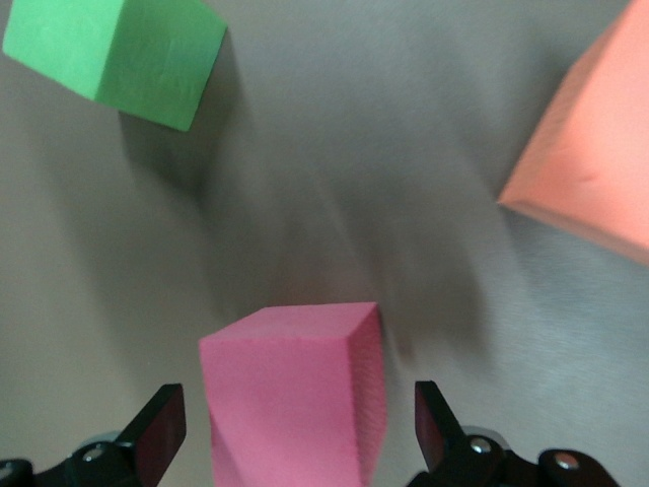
Question: How far is the deep pink foam cube @ (294, 391) from the end of the gripper fingers?
Answer: 1.5 in

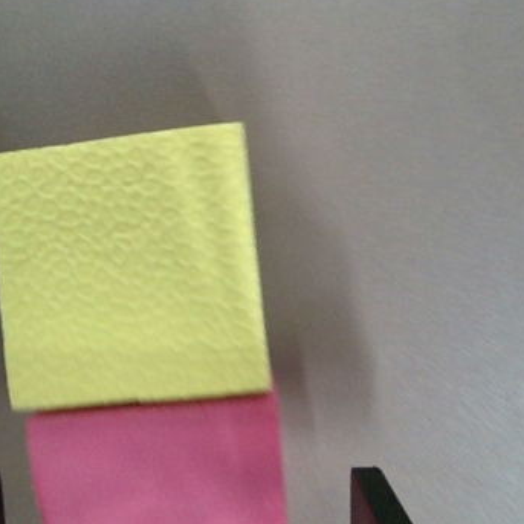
Question: How far is the red block @ (156, 512) from the end of the gripper fingers?
Answer: 1.0 in

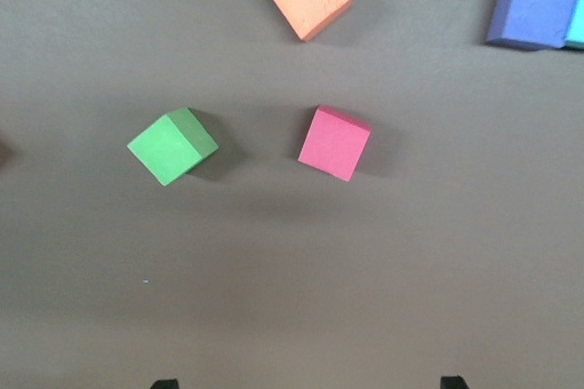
Question: How far is the green block @ (174, 145) from the end of the gripper fingers?
Answer: 15.1 in

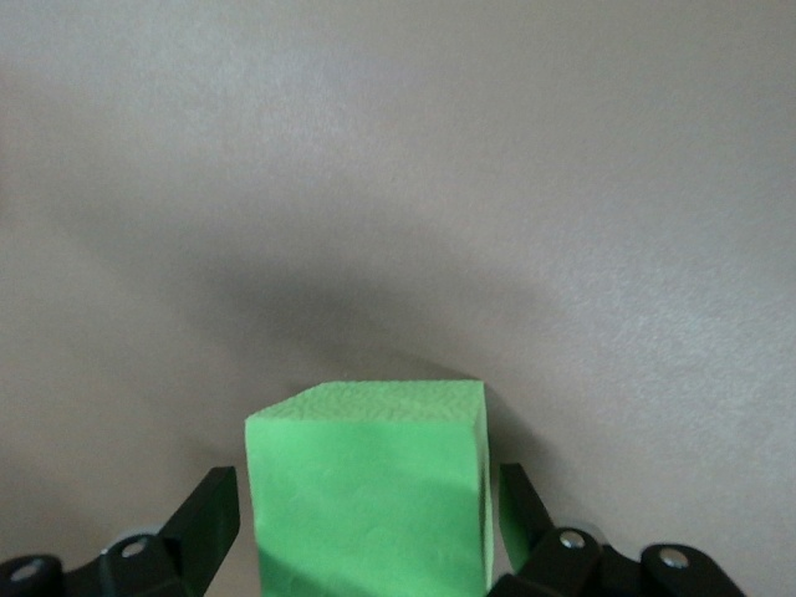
Question: How far is the green block @ (368, 498) from the end of the gripper fingers?
Answer: 2.0 in

